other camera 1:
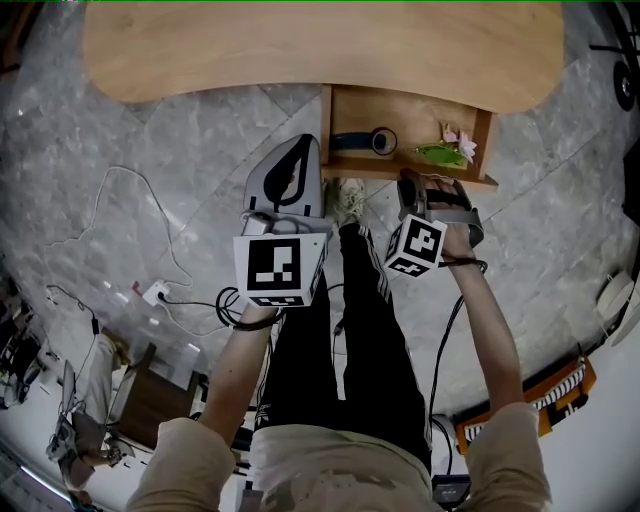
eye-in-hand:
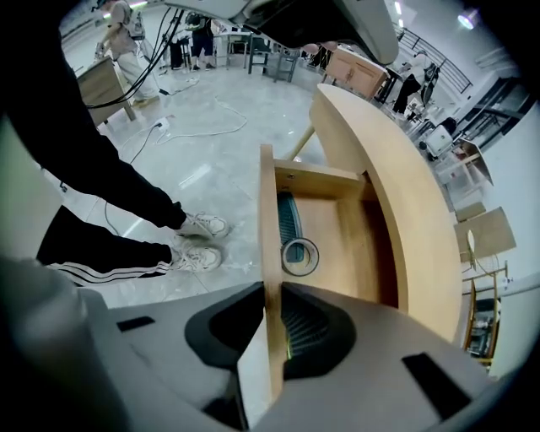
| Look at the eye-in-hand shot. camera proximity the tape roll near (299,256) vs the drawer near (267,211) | the drawer |
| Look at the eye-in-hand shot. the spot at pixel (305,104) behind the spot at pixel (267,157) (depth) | 1.064 m |
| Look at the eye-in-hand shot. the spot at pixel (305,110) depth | 1.119 m |
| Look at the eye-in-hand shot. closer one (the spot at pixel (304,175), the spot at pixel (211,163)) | the spot at pixel (304,175) |
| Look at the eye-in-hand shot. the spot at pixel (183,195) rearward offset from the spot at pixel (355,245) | 0.392 m |
